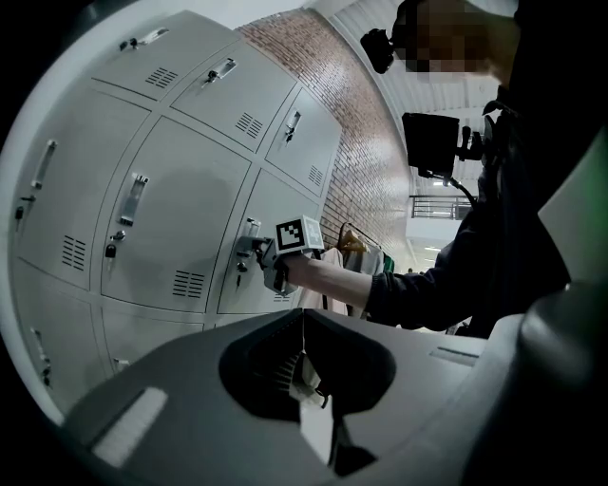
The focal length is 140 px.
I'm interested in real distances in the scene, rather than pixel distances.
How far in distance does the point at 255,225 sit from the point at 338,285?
0.889 feet

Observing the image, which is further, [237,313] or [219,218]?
[237,313]

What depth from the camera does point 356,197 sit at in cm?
168.4

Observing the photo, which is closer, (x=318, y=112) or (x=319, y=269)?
(x=319, y=269)

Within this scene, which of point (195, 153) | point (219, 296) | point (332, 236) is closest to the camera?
point (195, 153)

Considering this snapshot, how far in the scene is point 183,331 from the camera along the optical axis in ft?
0.884

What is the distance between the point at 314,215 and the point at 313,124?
1.275ft

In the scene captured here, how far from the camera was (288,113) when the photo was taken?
408mm

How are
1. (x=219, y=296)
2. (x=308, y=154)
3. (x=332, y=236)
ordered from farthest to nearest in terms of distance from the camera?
(x=332, y=236)
(x=308, y=154)
(x=219, y=296)

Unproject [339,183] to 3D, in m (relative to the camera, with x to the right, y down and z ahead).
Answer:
(0.365, -0.613, 1.414)

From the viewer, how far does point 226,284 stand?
1.139 ft

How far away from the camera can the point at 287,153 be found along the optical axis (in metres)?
0.431

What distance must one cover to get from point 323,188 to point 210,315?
0.590 meters

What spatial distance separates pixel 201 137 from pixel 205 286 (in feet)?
1.215

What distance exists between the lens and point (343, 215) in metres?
1.508

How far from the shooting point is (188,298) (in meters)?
0.281

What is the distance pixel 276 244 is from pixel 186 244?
21.6 cm

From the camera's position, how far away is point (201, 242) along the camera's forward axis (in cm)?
29.8

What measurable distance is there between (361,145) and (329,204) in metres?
1.215

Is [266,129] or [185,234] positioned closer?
[185,234]

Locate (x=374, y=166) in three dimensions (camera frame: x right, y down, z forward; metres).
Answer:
(1.137, -1.231, 2.038)

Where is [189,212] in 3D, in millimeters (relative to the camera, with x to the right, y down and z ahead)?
(-261, -68, 271)

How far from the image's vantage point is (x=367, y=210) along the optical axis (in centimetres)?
191.1
